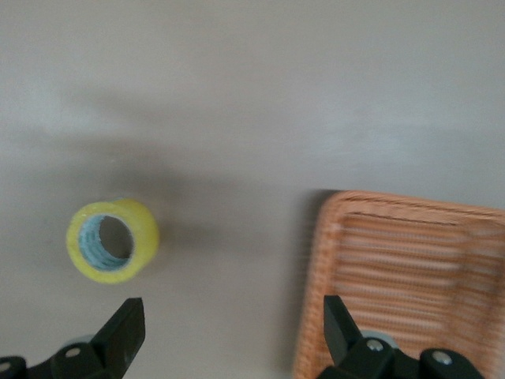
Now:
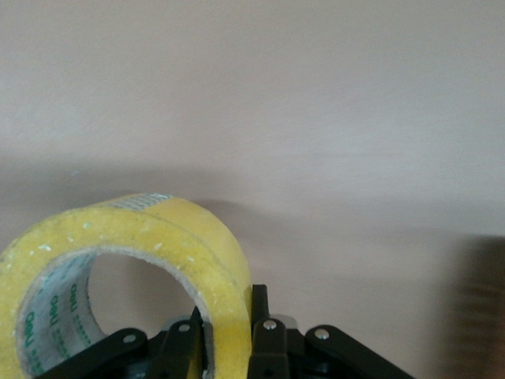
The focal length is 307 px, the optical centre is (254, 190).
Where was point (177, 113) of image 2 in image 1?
[158, 126]
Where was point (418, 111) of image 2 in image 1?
[276, 119]
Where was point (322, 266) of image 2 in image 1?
[230, 198]
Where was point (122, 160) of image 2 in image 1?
[134, 149]
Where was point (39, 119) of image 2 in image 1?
[98, 132]
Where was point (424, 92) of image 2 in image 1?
[278, 110]
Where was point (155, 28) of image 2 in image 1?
[146, 87]
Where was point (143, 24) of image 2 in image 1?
[141, 86]
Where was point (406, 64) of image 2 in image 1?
[268, 96]
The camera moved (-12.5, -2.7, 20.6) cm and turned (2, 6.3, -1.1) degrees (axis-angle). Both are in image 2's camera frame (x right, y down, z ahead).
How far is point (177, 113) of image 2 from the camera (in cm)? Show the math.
Match in image 1: (158, 126)
Lens distortion: small
Corrected for the turn = (158, 126) rotated by (-2, -6.3, 1.1) degrees = (121, 132)
Shift in x = 121 - 177 = -56 px
Pixels from centre = 121 - 254 = -133 px
Depth = (focal length * move right - pixels from centre * move ahead) / shift = (307 * (-12.5) - (-133) * 20.6) / (-56) = (-3837.5 - (-2739.8)) / (-56) = -1097.7 / (-56) = 19.6 cm
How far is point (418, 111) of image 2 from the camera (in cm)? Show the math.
Match in image 1: (276, 119)
Lens distortion: small
Corrected for the turn = (276, 119) rotated by (-2, -6.3, 1.1) degrees = (243, 130)
Shift in x = 243 - 418 = -175 px
Pixels from centre = 243 - 254 = -11 px
Depth = (focal length * move right - pixels from centre * move ahead) / shift = (307 * (-12.5) - (-11) * 20.6) / (-175) = (-3837.5 - (-226.6)) / (-175) = -3610.9 / (-175) = 20.6 cm
